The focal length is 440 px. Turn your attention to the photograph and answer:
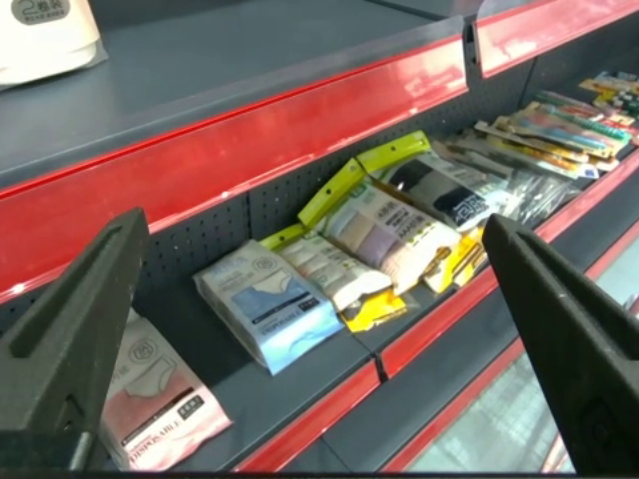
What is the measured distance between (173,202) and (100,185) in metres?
0.03

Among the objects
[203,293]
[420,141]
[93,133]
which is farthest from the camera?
[420,141]

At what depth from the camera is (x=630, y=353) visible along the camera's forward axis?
8.9 cm

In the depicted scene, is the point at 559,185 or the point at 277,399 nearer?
the point at 277,399

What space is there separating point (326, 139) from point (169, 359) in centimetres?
40.2

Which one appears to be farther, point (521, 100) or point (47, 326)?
point (521, 100)

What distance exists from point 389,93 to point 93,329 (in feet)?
0.79

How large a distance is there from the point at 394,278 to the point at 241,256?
24.0cm

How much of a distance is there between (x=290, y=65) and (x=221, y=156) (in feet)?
0.21

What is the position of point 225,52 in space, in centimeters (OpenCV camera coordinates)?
(-5.8, -11.4, 26.7)

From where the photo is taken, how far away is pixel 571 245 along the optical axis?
136.0 centimetres

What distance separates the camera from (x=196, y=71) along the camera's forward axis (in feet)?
0.80

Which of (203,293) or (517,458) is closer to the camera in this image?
(203,293)

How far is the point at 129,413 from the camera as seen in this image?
48.3 cm

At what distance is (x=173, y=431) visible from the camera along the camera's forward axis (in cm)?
47.7

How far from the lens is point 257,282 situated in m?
0.64

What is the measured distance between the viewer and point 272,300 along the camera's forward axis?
610 millimetres

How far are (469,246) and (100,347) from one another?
0.67 meters

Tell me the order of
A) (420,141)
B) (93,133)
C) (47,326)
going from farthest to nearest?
(420,141), (93,133), (47,326)

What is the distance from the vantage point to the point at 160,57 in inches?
10.17

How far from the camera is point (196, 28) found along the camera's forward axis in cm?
30.3

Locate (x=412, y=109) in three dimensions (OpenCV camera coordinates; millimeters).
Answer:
(60, -86, 298)

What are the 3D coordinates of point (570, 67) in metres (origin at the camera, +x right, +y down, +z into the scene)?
(0.695, -0.481, 1.291)
